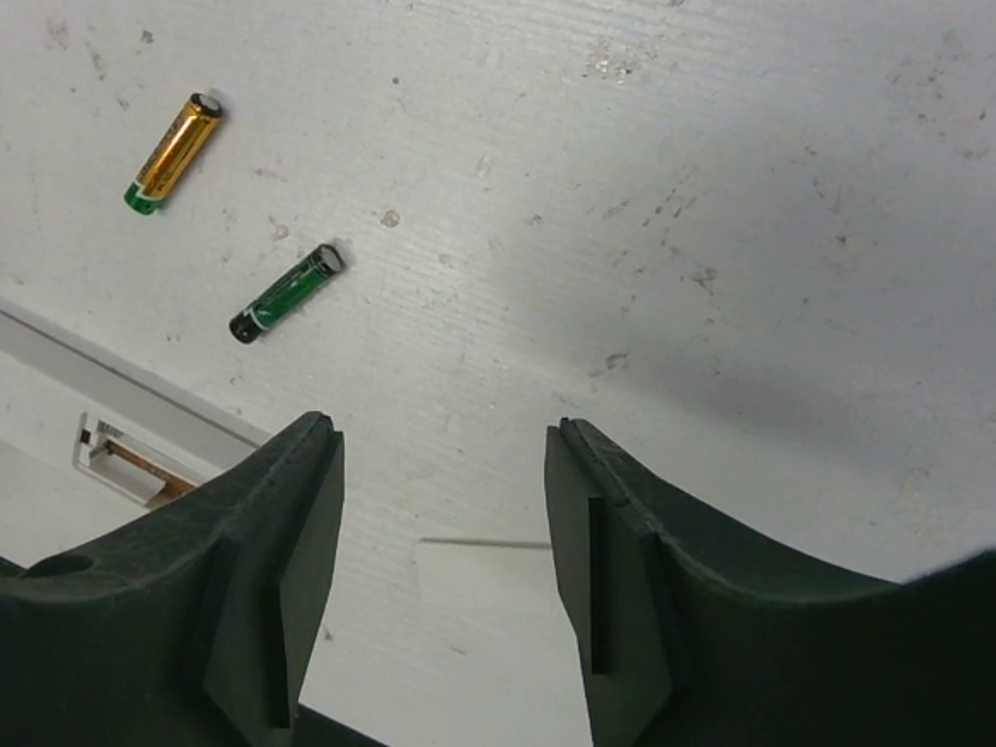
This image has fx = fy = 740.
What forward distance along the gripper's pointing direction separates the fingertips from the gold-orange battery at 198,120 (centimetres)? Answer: around 10.8 centimetres
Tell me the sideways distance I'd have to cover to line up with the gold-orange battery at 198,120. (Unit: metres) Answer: left 0.073 metres
